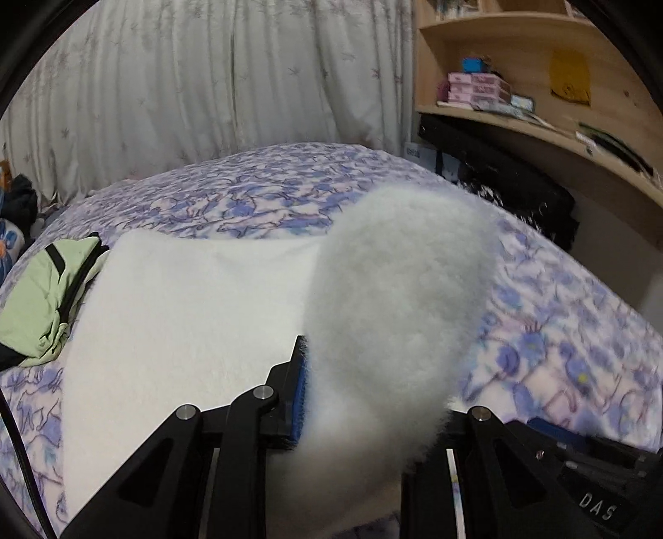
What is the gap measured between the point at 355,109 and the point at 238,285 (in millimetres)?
1165

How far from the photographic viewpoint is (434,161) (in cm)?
103.4

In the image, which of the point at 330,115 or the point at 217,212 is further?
the point at 330,115

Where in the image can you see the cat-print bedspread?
(560,332)

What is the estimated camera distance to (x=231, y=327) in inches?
5.87

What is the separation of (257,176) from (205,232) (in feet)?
1.04

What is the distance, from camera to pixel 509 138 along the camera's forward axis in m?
0.65

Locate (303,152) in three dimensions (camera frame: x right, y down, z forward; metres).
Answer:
(-0.098, -0.484, 0.870)

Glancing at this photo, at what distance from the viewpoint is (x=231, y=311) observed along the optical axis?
158 millimetres

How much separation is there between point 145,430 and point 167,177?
99.7 centimetres

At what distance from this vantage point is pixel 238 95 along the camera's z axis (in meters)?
0.90

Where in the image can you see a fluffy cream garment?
(187, 315)

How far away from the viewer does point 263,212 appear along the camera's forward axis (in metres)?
0.46

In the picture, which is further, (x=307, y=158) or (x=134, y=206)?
(x=307, y=158)

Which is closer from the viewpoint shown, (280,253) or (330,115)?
(280,253)

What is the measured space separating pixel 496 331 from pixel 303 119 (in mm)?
1248

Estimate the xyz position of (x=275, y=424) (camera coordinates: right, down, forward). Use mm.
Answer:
(-16, 42, 66)

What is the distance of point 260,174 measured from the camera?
2.112 feet

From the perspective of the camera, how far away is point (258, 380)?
0.13 metres
